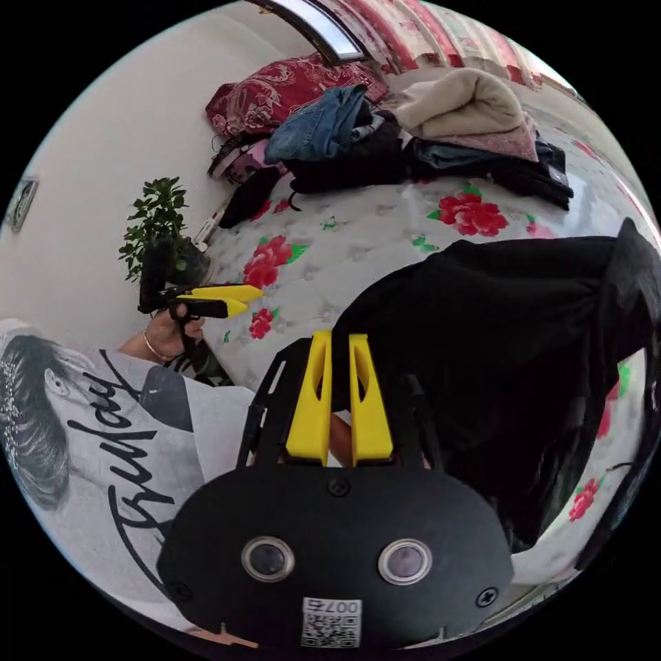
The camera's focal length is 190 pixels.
Does the gap between the lens and the spot at pixel (380, 480) exceed 3.2 cm?
a. No
b. Yes
b. Yes
Need depth of the spot at pixel (404, 420) from the camera.
a. 14.1 cm
b. 6.7 cm
c. 29.6 cm
d. 3.2 cm
b. 6.7 cm
Report the point-to-point distance between the spot at pixel (328, 310) and the spot at pixel (337, 286).
a. 47.6 cm
b. 22.5 cm
c. 5.0 cm
d. 10.6 cm
c. 5.0 cm
Would the spot at pixel (483, 209) be farther from the viewpoint than the spot at pixel (390, 202)?
a. No
b. Yes
a. No
How far away does the spot at pixel (328, 310) sit from the point where this was shot?
a. 34.8 cm
b. 57.5 cm
a. 34.8 cm
From where this photo was taken, how far away is the spot at pixel (337, 286)?
a. 35.4 cm
b. 51.9 cm
a. 35.4 cm
distance camera the spot at pixel (361, 281)
a. 109.0 cm
b. 33.3 cm
c. 60.3 cm
d. 197.1 cm
b. 33.3 cm
